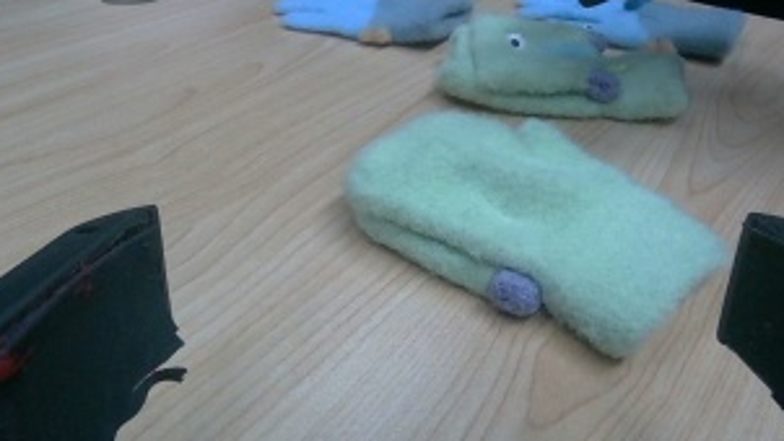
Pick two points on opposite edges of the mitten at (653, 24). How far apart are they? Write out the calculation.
Actual size ≈ 12.9 cm
Edge pixels: (519, 7), (738, 35)
Size in pixels = √((738 - 519)² + (35 - 7)²) = 221 px
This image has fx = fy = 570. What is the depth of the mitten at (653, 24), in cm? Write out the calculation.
Depth = focal length · actual size / size in pixels = 570 · 12.9 / 221 = 33.3 cm
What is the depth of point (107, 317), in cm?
7.1
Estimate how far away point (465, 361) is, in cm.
15.5
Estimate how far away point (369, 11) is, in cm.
35.1
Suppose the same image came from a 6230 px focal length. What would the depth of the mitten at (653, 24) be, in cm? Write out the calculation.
Depth = focal length · actual size / size in pixels = 6230 · 12.9 / 221 = 363.7 cm
